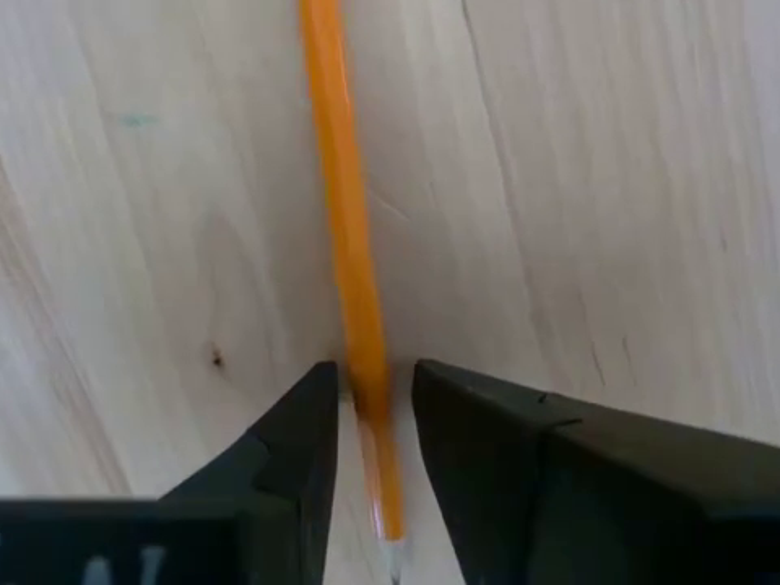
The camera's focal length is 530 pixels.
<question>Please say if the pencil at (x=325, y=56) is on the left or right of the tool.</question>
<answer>left</answer>
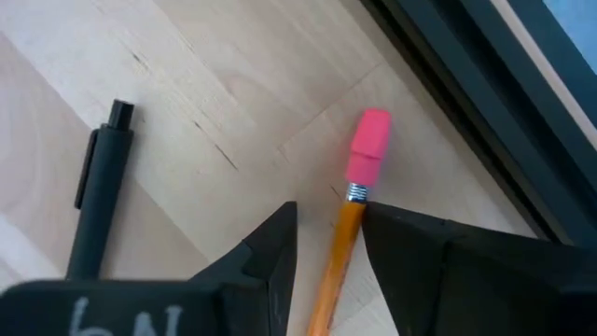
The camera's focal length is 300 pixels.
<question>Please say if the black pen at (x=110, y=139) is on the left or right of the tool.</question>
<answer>left</answer>
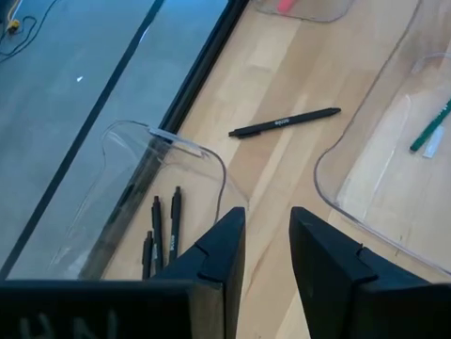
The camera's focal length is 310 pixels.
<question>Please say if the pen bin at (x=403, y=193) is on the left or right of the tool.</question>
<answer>right</answer>
